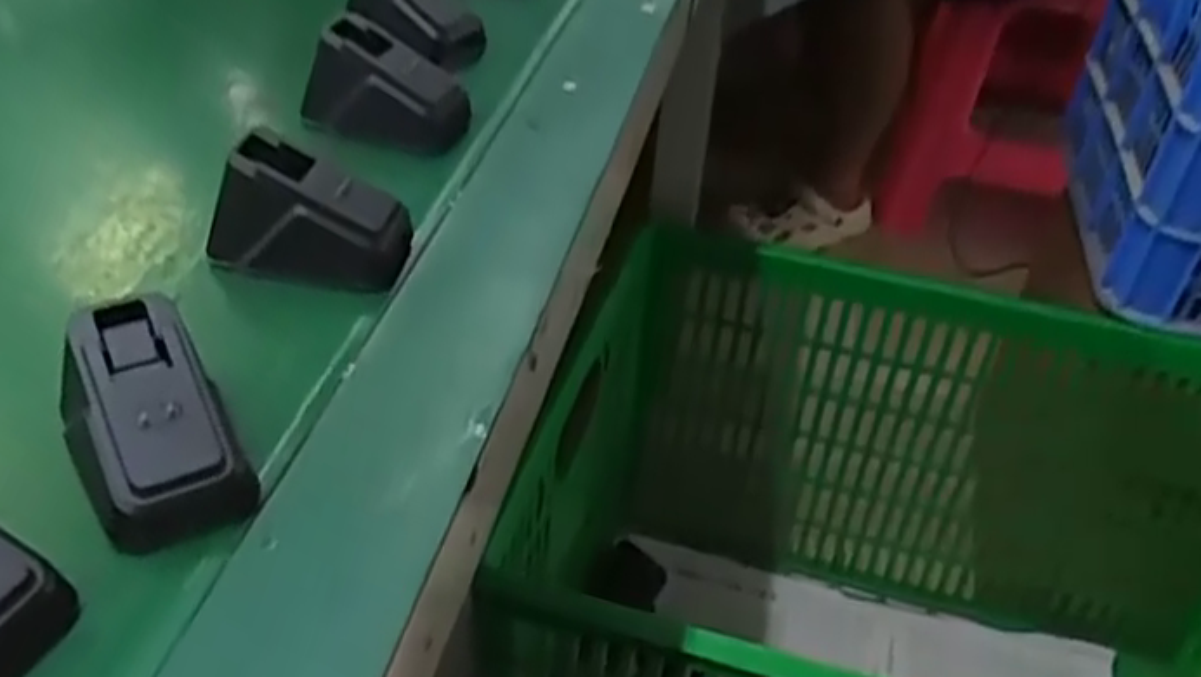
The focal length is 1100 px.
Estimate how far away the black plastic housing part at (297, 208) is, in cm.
40.5
